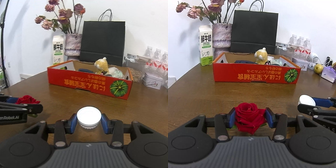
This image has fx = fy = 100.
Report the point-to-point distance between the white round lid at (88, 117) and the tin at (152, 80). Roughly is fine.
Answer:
approximately 45 cm
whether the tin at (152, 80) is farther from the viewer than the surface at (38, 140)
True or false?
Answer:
true
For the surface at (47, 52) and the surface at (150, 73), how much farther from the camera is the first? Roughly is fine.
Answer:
approximately 34 cm
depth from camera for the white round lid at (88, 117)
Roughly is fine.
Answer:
approximately 13 cm
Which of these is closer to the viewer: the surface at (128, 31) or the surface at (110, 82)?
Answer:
the surface at (110, 82)
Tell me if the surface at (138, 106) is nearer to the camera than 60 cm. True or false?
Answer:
true
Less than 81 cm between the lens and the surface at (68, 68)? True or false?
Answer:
true
